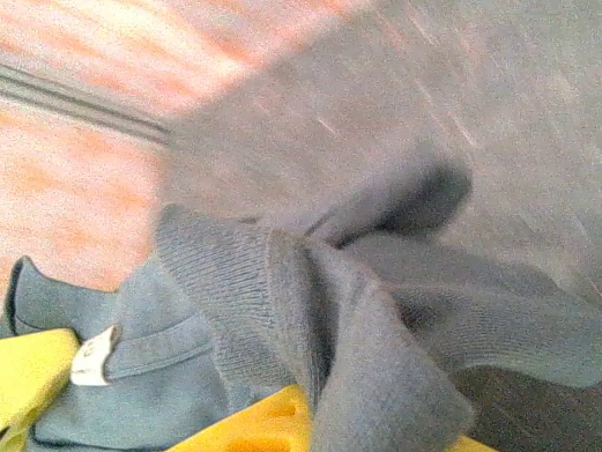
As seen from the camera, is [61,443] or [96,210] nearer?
[61,443]

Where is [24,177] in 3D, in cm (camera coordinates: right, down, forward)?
(-37.8, -6.6, 64.3)

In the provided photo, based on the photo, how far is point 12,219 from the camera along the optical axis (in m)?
0.630

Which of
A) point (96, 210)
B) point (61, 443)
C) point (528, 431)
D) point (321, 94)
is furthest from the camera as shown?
point (96, 210)

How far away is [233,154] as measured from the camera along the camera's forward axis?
507 mm

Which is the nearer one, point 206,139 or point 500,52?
point 500,52

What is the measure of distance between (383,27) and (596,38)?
166 mm

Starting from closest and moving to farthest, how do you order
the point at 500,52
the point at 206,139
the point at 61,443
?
the point at 61,443 < the point at 500,52 < the point at 206,139

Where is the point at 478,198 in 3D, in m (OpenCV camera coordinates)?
(0.104, -0.016, 0.259)

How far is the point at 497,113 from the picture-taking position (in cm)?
25.9

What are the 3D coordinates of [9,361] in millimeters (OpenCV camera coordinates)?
(-111, 52, 176)

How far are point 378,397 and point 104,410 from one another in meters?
0.145

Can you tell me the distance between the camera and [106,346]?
164 millimetres

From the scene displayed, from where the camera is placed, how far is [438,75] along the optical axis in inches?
11.77

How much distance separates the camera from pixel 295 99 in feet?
1.411

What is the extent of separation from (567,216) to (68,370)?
237 mm

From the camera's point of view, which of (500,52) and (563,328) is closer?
(563,328)

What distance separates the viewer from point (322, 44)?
410mm

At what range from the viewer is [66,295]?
19.5cm

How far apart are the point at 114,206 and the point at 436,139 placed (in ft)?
1.850

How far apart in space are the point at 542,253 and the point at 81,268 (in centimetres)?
63.9

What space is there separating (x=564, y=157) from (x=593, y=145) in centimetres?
1.4

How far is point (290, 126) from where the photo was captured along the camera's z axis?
42.8 centimetres
